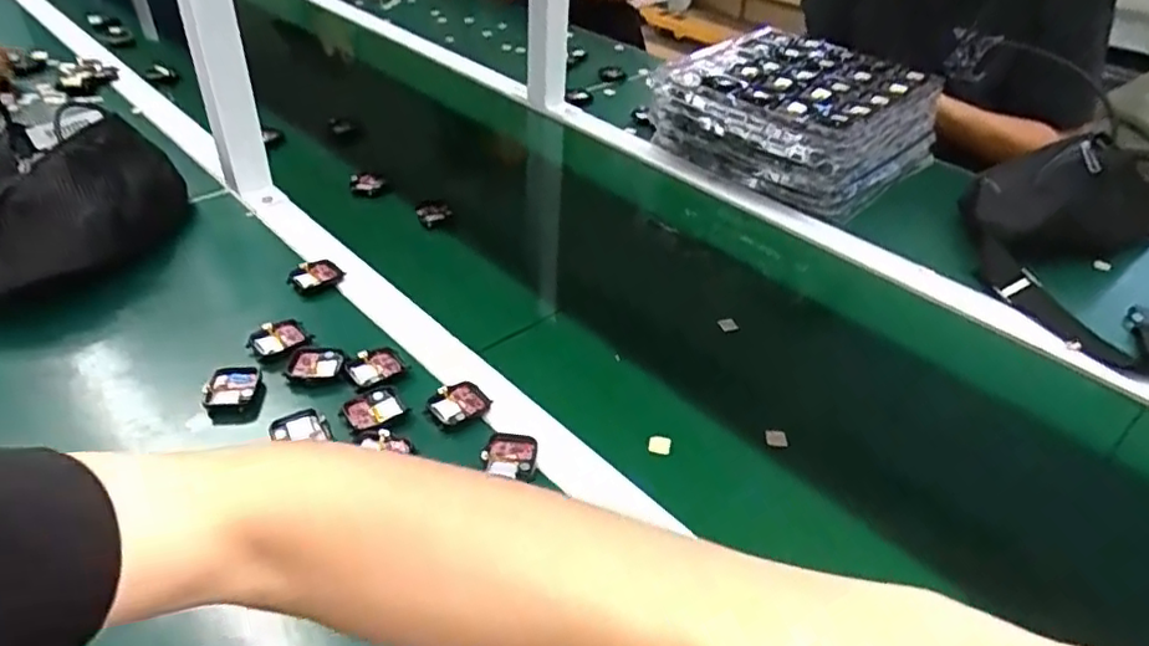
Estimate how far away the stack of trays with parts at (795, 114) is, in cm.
91.5
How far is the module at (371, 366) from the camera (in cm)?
59.9
